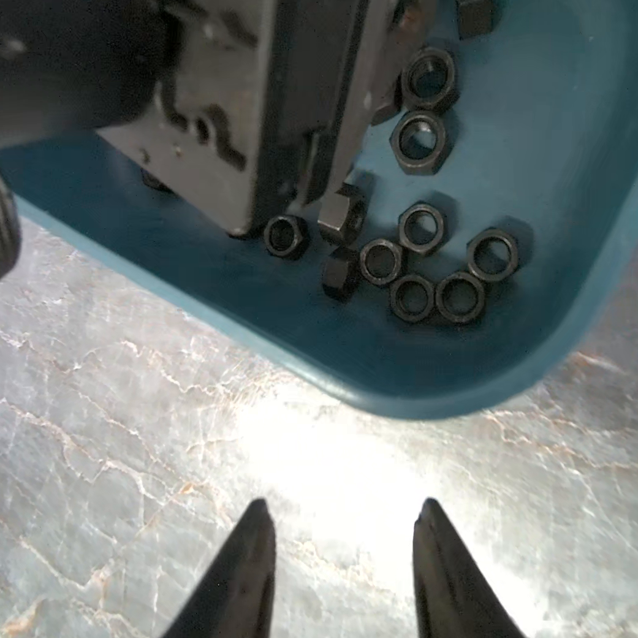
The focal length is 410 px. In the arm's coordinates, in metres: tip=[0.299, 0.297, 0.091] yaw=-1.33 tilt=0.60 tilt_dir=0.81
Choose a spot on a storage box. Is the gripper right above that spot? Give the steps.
Storage box: at (577, 92)
Spot straight below the gripper: (404, 434)
Error right in the image: about 0.061 m
Error up in the image: about 0.120 m
Image right, in the arm's axes = (cos(yaw), sin(yaw)) = (cos(-1.33), sin(-1.33)) = (0.238, -0.971)
Image up, in the arm's axes = (-sin(yaw), cos(yaw)) = (0.971, 0.238)
Move = error right * image right + error up * image up = 0.061 * (0.238, -0.971) + 0.120 * (0.971, 0.238) = (0.131, -0.031) m
Target = tip + move = (0.299, 0.297) + (0.131, -0.031) = (0.430, 0.266) m
Distance to move = sqrt(0.131^2 + (-0.031)^2) = 0.135 m
Lined up (within 0.02 m)? 0.135 >= 0.02, so no
